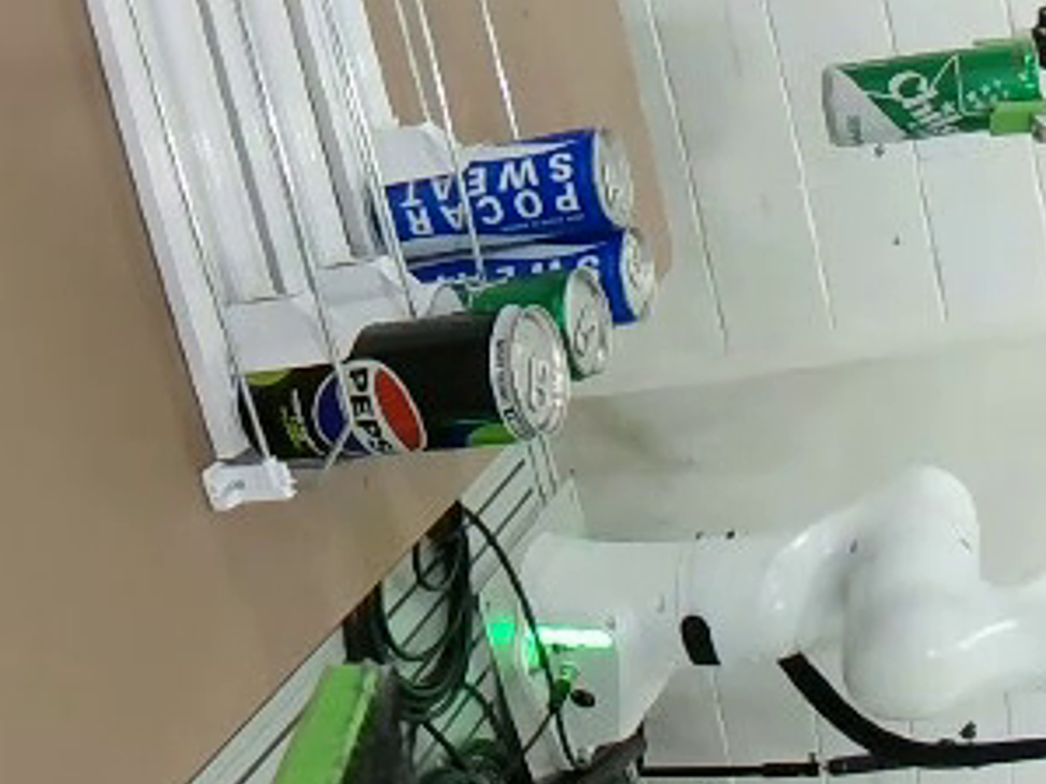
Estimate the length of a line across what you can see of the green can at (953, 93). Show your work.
True span ≈ 13.0 cm
Opposite edges: (823, 110), (1039, 83)
Apparent span = sqrt((1039 - 823)^2 + (110 - 83)^2) = 218 px
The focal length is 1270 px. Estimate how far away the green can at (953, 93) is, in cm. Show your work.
Distance from the camera = focal length * true span / apparent span = 1270 * 13.0 / 218 = 75.7 cm
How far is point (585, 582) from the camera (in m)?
1.056
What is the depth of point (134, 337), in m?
0.499
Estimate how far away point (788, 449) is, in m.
2.194
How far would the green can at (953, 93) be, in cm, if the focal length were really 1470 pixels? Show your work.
Distance from the camera = focal length * true span / apparent span = 1470 * 13.0 / 218 = 87.7 cm
